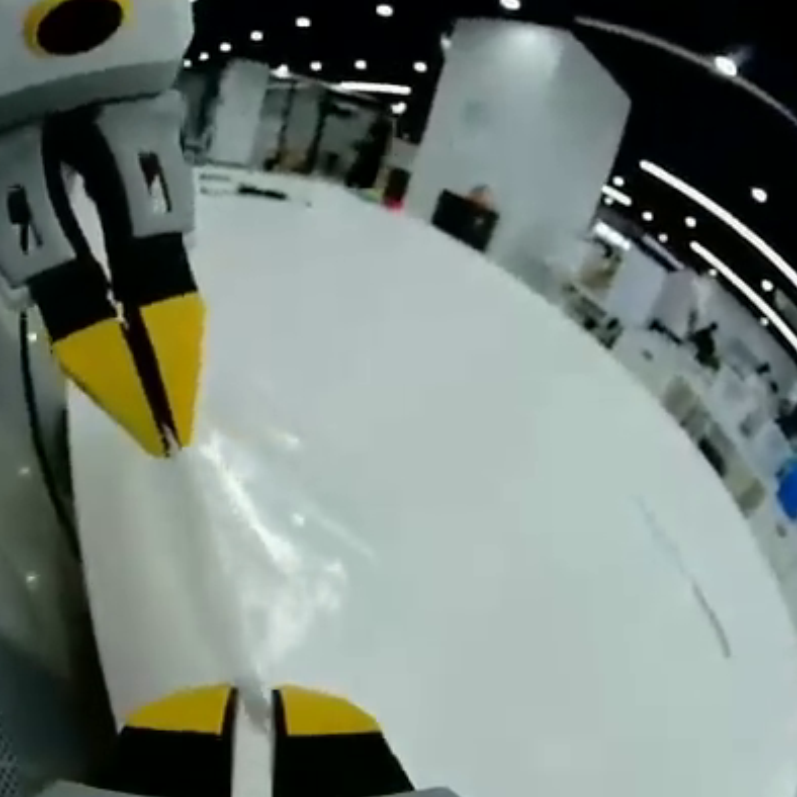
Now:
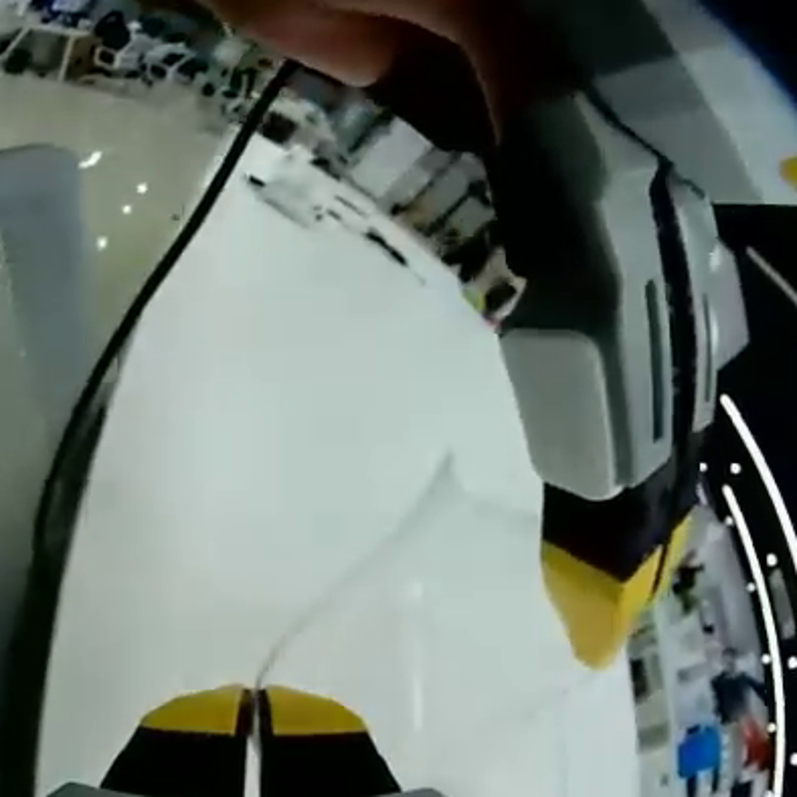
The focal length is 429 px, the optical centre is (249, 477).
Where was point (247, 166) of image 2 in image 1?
hidden
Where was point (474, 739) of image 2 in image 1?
[565, 596]
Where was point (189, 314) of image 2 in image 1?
hidden
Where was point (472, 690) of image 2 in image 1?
[546, 549]
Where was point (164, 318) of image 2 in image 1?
hidden
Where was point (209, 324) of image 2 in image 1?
hidden
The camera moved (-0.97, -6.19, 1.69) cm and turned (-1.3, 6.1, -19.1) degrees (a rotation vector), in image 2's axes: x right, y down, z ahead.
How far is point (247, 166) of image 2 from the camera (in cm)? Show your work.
In image 1: hidden, so can't triangulate
Depth ~ 75.2 cm
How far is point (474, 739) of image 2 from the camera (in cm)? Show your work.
In image 1: (565, 596)
Lens distortion: too large to triangulate
Depth ~ 29.0 cm
